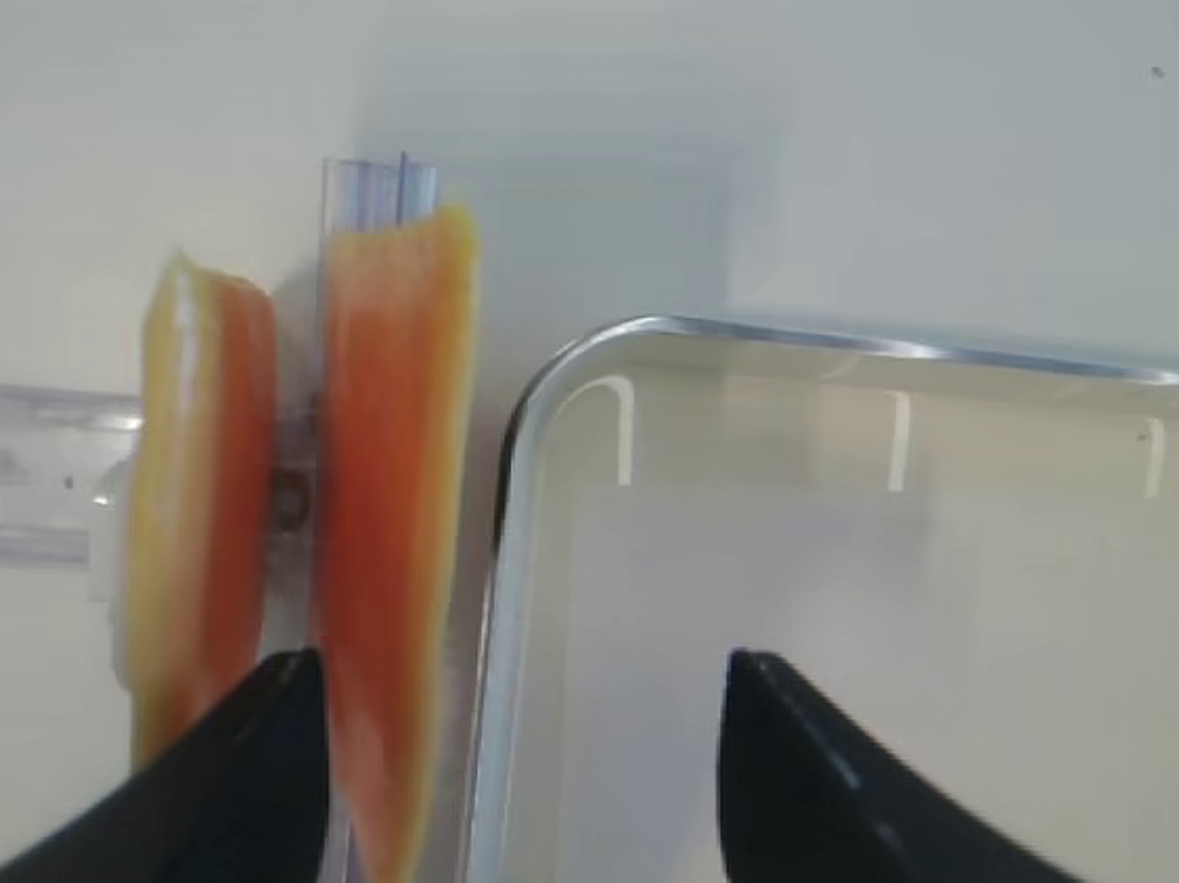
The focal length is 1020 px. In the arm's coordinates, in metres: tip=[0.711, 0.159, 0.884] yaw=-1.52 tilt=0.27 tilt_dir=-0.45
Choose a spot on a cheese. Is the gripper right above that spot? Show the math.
Cheese: at (396, 526)
Where the gripper would land: (460, 528)
Error right in the picture ~ -0.015 m
Error up in the picture ~ 0.019 m
Picture right, in the arm's axes = (cos(yaw), sin(yaw)) = (cos(-1.52), sin(-1.52)) = (0.051, -0.999)
Picture up, in the arm's axes = (-sin(yaw), cos(yaw)) = (0.999, 0.051)
Move = error right * picture right + error up * picture up = -0.015 * (0.051, -0.999) + 0.019 * (0.999, 0.051) = (0.018, 0.016) m
Goal = tip + move = (0.711, 0.159) + (0.018, 0.016) = (0.729, 0.175) m
Distance to move = sqrt(0.018**2 + 0.016**2) = 0.024 m
Lined up (within 0.02 m)? 0.024 >= 0.02, so no
